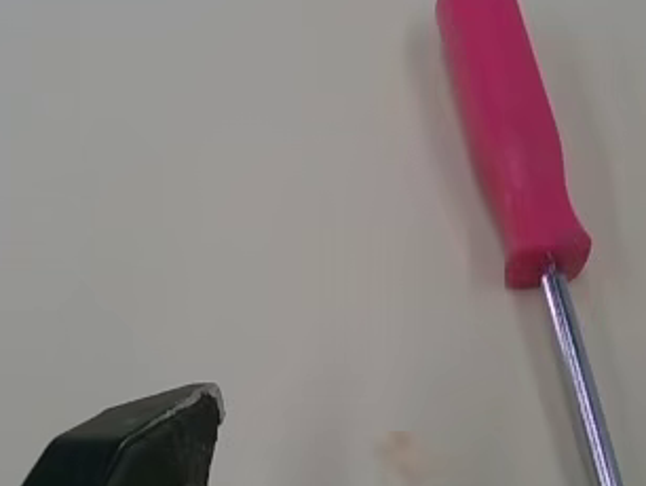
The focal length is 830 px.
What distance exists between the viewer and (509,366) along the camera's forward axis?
17.5 centimetres

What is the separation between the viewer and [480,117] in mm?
193

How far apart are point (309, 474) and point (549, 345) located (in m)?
0.059

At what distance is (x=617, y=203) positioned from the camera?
198 millimetres

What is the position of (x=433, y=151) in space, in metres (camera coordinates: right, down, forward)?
(0.028, -0.023, 0.210)

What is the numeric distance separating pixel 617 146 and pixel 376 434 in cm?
9.9

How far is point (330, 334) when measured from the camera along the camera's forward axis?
0.182 m

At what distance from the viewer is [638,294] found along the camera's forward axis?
0.599ft

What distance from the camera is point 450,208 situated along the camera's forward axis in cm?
19.9

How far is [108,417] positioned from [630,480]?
4.48 inches

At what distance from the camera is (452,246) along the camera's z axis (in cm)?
19.3

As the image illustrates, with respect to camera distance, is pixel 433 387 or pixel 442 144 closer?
pixel 433 387

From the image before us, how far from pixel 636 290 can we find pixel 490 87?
0.058m

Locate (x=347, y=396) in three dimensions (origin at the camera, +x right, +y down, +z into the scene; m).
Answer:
(0.005, 0.032, 0.174)

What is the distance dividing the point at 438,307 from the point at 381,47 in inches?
3.22

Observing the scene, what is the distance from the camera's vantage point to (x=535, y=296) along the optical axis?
18.4 centimetres

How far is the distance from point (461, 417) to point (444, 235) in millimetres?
46

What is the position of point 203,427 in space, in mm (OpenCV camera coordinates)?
(-13, 21, 96)

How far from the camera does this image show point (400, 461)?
0.164 m
